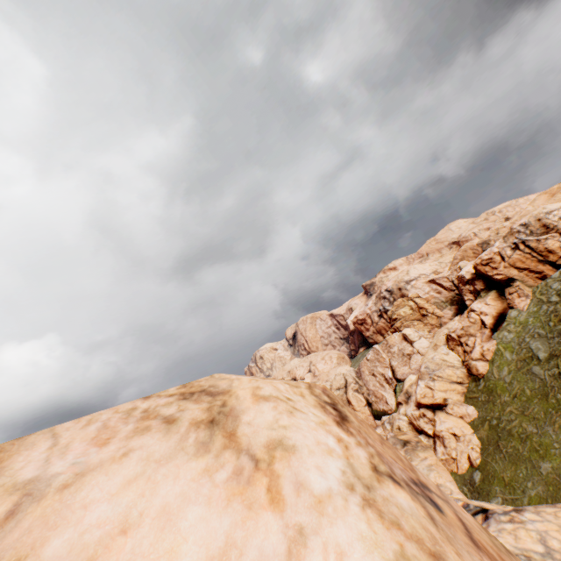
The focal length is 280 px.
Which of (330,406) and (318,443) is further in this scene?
(330,406)

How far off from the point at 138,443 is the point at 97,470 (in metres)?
0.34

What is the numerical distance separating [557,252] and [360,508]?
124 ft

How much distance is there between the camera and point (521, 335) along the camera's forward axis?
26984mm

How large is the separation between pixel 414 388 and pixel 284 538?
37.8 meters

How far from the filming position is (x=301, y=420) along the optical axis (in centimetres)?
298

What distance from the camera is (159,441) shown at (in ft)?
8.54

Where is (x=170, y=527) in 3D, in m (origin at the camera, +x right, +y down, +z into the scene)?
(-0.76, 1.69, 1.93)

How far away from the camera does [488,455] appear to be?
75.9ft

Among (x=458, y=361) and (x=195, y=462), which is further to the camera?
(x=458, y=361)

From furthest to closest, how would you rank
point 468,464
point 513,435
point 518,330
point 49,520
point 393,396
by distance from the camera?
point 393,396, point 518,330, point 468,464, point 513,435, point 49,520

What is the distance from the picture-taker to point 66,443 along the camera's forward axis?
8.54 ft

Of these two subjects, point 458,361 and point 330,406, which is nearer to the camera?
point 330,406

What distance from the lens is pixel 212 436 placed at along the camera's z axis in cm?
267

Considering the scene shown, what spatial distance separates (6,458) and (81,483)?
908 millimetres

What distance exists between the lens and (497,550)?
2689mm

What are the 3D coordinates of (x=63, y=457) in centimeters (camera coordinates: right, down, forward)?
(-189, 154, 245)

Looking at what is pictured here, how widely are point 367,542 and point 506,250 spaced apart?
38.7m

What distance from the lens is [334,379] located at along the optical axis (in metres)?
42.1

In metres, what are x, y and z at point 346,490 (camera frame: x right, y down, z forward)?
(0.53, 1.69, 2.26)

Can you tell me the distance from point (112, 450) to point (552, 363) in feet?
104

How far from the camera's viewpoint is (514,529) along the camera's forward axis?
4883 mm

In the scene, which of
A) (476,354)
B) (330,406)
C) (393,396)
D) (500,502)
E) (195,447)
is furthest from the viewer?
(393,396)
